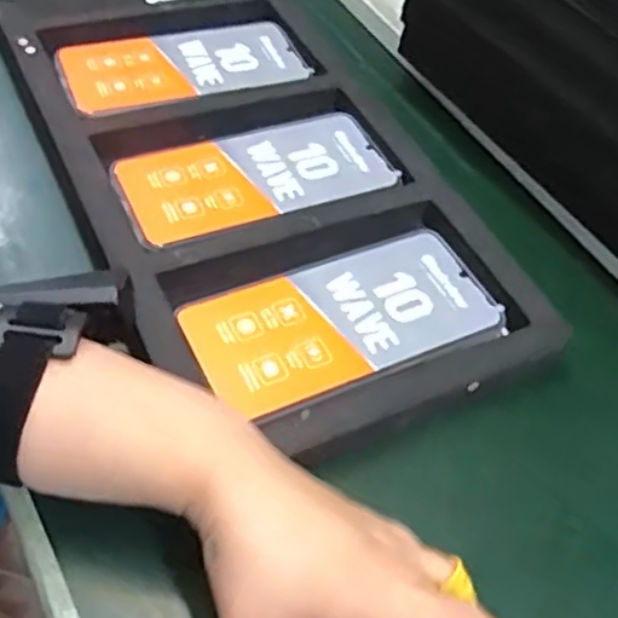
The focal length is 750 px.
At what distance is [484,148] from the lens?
0.556 metres

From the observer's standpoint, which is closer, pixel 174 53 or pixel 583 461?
pixel 583 461

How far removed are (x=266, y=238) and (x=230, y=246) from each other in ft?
0.079

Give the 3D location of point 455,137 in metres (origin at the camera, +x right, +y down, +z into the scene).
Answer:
(0.108, -0.129, 0.560)

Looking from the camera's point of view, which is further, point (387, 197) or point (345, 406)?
point (387, 197)

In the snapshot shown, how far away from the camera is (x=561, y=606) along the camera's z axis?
375 mm

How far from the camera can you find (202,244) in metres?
0.409

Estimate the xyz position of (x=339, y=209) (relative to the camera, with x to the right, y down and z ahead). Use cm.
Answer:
(1.8, -6.1, 45.4)

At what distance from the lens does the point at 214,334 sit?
0.385m

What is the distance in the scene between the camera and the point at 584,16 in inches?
16.04

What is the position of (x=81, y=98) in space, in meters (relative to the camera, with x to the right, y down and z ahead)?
(-0.152, -0.140, 0.481)

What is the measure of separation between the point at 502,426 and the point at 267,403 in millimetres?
131

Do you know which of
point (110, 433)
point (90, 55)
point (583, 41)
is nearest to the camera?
point (110, 433)

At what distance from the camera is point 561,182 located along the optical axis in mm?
493

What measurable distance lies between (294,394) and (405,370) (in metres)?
0.059

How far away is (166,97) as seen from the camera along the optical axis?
19.48 inches

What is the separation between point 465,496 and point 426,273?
0.407ft

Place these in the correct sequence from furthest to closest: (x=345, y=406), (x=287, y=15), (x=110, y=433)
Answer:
(x=287, y=15) → (x=345, y=406) → (x=110, y=433)

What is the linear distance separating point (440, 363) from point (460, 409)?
0.98 inches

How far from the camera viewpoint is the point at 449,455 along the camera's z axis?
0.392 m

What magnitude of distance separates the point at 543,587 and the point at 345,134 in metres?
0.294

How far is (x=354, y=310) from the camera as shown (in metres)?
0.410

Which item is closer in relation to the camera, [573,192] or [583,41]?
[583,41]
